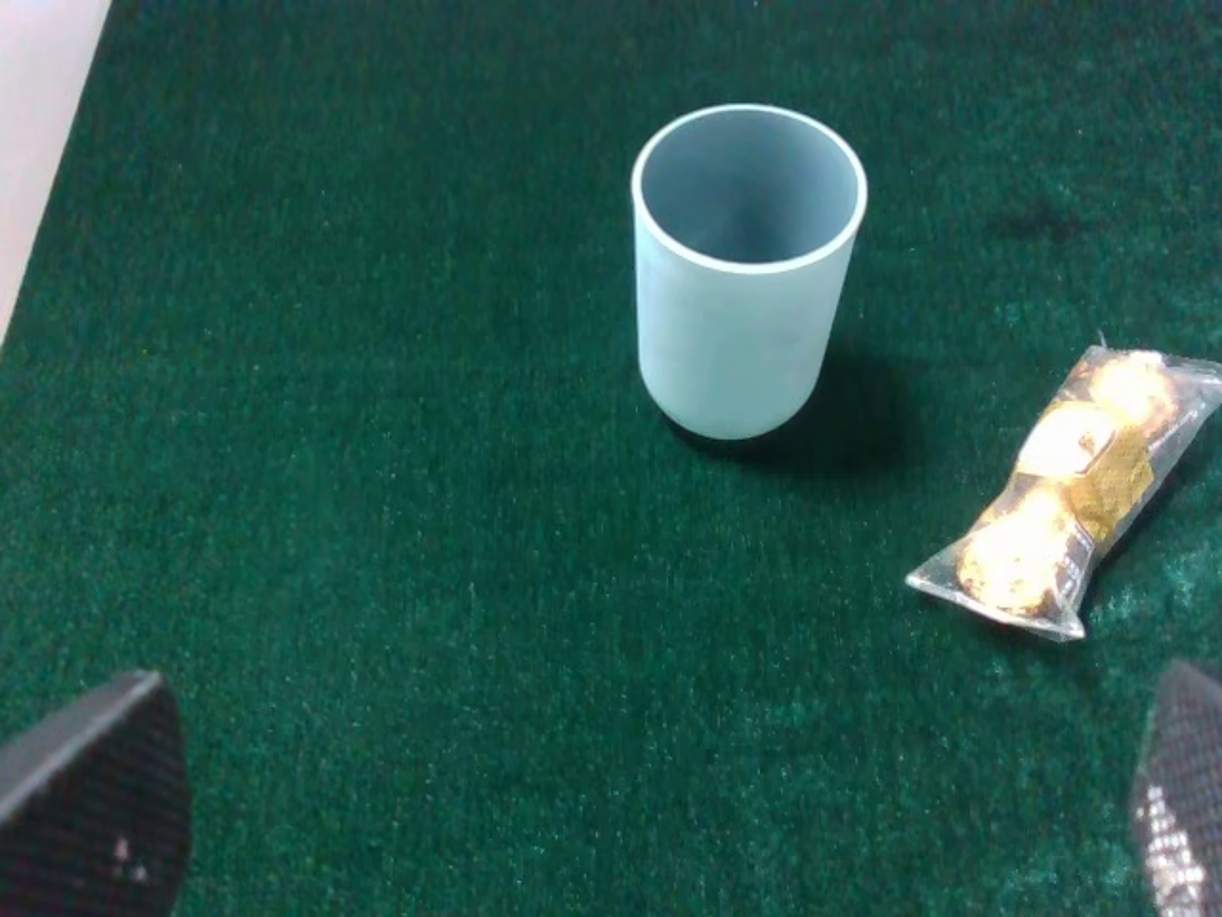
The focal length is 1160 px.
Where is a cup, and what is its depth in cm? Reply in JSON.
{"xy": [745, 266], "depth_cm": 34.1}
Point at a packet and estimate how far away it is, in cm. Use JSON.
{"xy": [1058, 497], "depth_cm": 38.2}
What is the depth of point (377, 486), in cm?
42.1
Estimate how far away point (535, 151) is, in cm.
51.4
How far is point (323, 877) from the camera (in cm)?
34.8
